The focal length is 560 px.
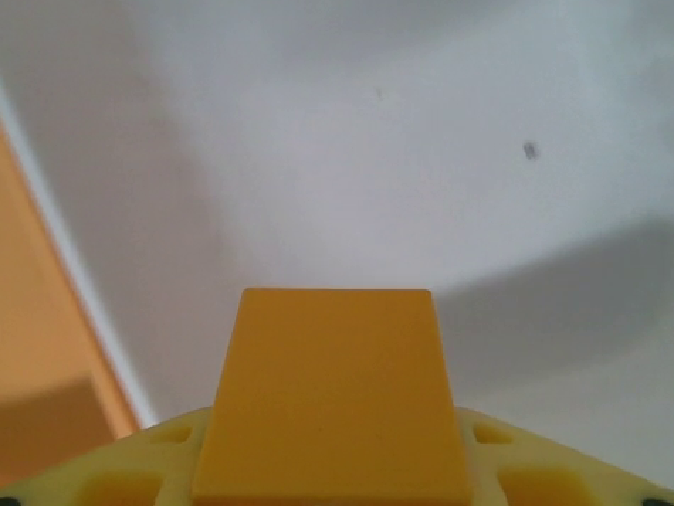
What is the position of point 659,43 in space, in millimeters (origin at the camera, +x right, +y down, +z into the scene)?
(90, -59, 153)

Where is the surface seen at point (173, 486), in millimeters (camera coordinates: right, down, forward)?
(-20, 28, 68)

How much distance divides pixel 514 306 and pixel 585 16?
9.0cm

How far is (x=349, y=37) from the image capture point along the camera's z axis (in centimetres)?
17.3

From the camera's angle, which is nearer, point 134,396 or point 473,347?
point 134,396

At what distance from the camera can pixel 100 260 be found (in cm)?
14.8

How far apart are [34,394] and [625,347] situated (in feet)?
0.76

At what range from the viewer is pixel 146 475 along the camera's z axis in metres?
0.07

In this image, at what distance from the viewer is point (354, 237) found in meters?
0.19

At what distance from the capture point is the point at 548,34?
160mm

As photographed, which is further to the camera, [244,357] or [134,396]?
[134,396]

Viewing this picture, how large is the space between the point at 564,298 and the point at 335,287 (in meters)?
0.07

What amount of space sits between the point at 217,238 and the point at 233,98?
4.8cm

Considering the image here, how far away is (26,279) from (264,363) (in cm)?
18.9

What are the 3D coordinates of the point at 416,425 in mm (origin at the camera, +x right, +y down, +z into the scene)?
(10, 21, 68)

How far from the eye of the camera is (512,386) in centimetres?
18.9

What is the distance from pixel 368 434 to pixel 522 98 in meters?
0.13

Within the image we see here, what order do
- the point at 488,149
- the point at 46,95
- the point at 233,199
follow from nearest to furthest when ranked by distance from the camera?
the point at 46,95, the point at 488,149, the point at 233,199

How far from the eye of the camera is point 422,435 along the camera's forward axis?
0.220 feet

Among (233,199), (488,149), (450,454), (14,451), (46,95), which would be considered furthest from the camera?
(14,451)

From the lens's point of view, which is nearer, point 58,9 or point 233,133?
point 58,9

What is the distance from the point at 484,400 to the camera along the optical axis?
193mm

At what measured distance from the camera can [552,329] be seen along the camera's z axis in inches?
7.10
